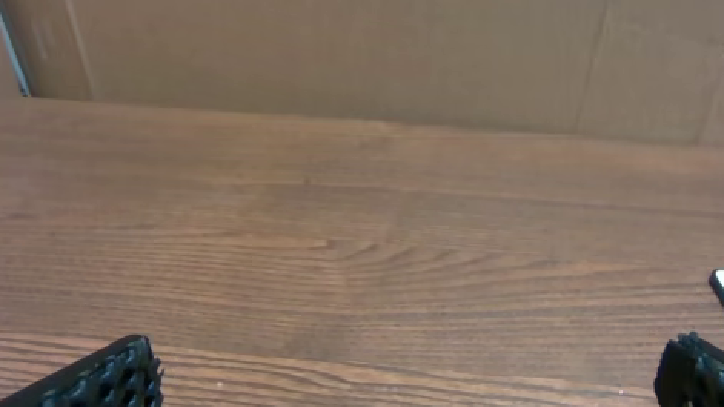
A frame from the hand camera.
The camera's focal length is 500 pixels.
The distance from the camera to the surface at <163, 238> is 41.3 centimeters.
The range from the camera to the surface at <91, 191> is 47.7 centimeters.
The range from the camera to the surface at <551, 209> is 44.7 centimeters.
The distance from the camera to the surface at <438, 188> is 48.0 centimeters.
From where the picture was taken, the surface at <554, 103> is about 57.8 centimeters away.
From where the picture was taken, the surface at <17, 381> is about 29.9 centimeters away.
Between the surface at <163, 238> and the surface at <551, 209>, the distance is 33.4 centimeters.
